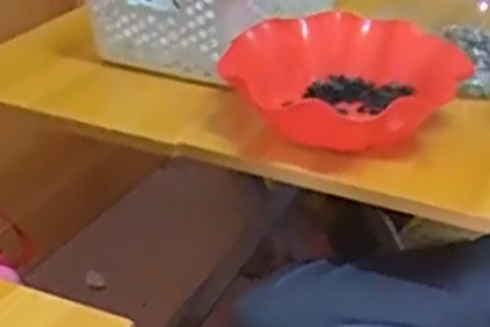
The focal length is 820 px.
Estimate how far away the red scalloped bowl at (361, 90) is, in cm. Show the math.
Opposite edges: (218, 61), (453, 99)
Real size ≈ 23.3 cm
Size in pixels = √((453 − 218)² + (99 − 61)²) = 238 px
Depth = focal length × real size ÷ size in pixels = 820 × 23.3 ÷ 238 = 80.3 cm
